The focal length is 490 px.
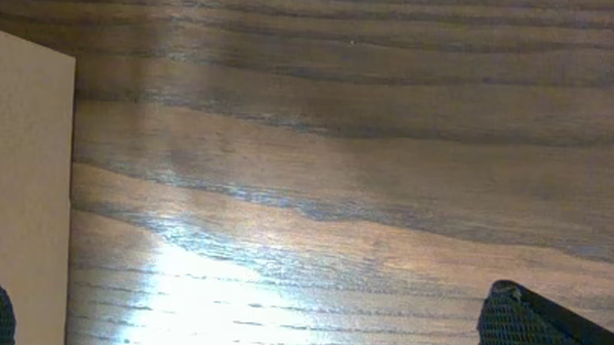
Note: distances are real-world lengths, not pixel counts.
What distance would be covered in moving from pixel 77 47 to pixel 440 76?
0.115m

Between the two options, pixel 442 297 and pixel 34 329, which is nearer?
pixel 34 329

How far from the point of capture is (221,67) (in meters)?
0.151

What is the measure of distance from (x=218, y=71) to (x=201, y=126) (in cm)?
1.8

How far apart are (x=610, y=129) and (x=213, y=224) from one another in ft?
0.402

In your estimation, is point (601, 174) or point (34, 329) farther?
point (601, 174)

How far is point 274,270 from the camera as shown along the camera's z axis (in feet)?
0.513

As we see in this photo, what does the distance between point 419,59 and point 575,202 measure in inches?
2.47

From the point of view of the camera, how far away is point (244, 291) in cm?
15.7

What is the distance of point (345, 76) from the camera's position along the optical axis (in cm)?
15.3

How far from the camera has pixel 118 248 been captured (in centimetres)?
15.4

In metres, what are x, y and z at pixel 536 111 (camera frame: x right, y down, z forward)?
(0.068, -0.019, 0.157)

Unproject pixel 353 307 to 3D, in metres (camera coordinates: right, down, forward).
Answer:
(0.014, 0.042, 0.158)

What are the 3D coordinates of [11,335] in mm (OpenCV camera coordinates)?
(-60, 33, 94)

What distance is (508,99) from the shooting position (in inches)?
6.14

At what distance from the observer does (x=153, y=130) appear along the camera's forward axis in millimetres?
152

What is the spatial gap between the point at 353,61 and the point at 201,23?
49 millimetres

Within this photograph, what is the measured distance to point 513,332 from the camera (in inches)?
3.45

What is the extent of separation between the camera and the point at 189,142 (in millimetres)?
153
